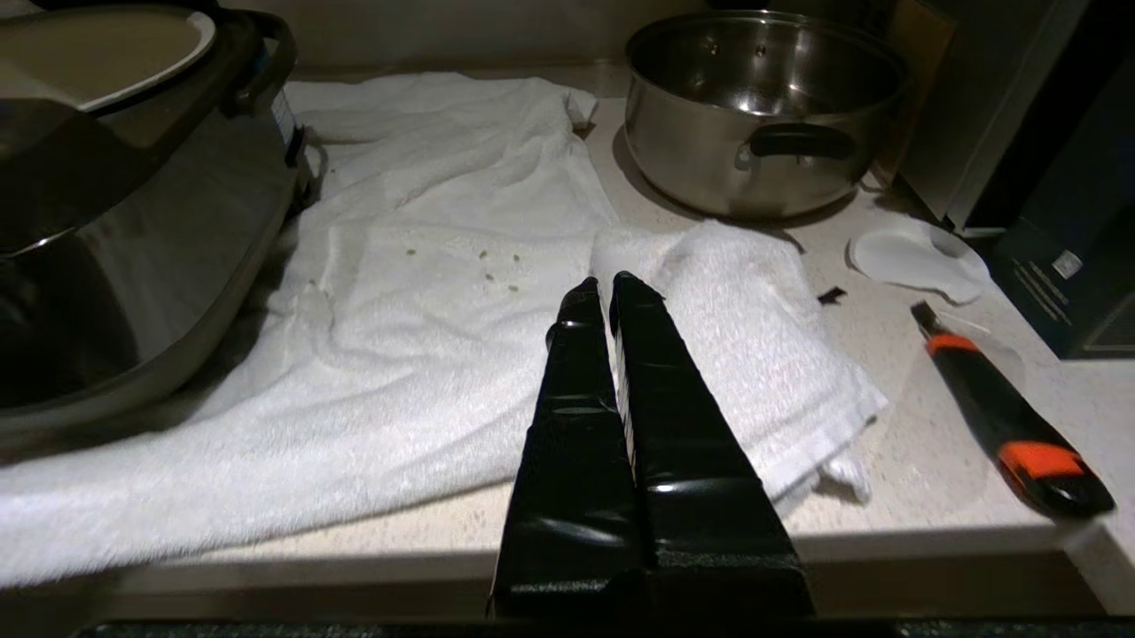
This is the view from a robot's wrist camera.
The width of the black-and-orange knife is 1.5 inches.
Taking depth into account, the folded white towel and the black-and-orange knife are 7.3 inches apart.
The true length of the black-and-orange knife, not its pixel size, is 6.8 inches.
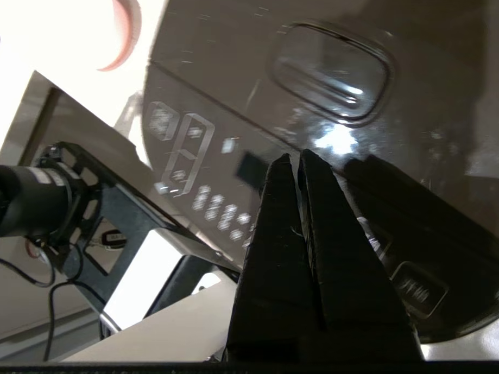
The width of the oblong release button is 1.4 inches.
